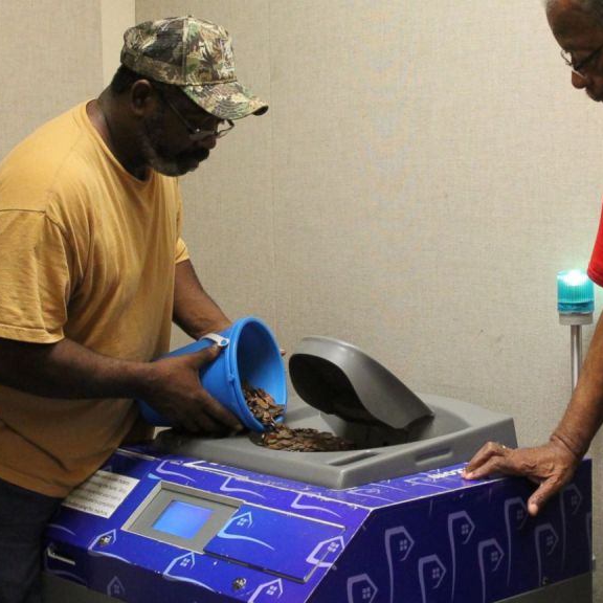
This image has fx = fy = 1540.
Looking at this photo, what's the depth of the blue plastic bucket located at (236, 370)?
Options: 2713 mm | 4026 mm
2713 mm
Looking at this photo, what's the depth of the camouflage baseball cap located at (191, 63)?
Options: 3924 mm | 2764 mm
2764 mm
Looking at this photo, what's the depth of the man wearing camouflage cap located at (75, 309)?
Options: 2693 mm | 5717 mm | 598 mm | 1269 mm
2693 mm
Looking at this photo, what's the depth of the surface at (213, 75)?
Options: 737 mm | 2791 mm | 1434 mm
2791 mm
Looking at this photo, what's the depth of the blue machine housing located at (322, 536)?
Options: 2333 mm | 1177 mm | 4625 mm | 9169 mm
2333 mm
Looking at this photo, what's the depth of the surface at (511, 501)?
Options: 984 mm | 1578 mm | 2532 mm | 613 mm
2532 mm
